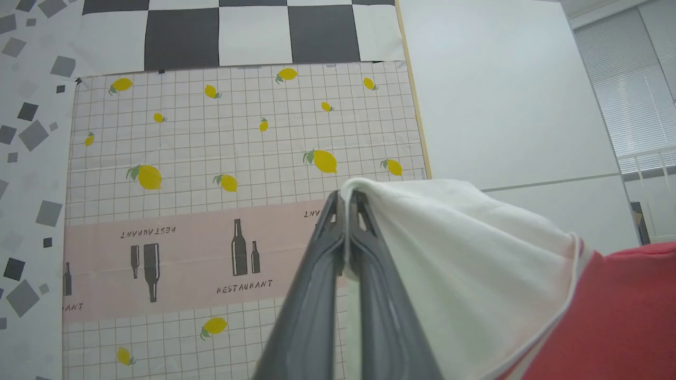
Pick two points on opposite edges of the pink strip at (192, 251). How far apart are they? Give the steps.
True span ≈ 31.1 cm
Edges: (188, 214), (199, 309)
Apparent span = sqrt((199 - 188)^2 + (309 - 214)^2) = 96 px
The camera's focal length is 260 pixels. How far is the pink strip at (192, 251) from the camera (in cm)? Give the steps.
Depth = focal length * true span / apparent span = 260 * 31.1 / 96 = 84.2 cm
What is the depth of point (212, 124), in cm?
94.8
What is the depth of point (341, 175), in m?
0.946
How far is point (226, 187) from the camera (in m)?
0.901
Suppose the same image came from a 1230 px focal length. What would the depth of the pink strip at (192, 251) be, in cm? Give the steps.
Depth = focal length * true span / apparent span = 1230 * 31.1 / 96 = 398.5 cm
